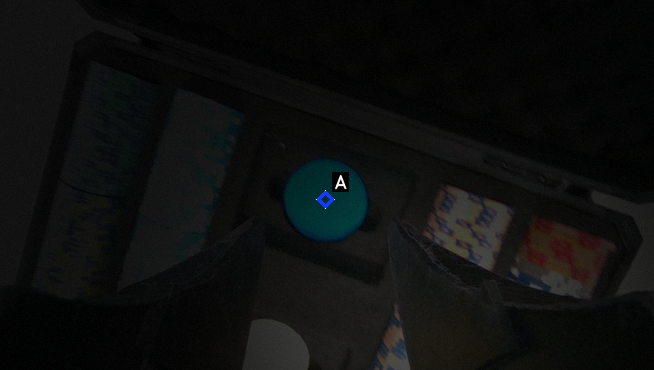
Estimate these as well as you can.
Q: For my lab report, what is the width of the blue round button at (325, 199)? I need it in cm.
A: 5.1
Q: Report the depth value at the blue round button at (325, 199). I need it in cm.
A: 19.8
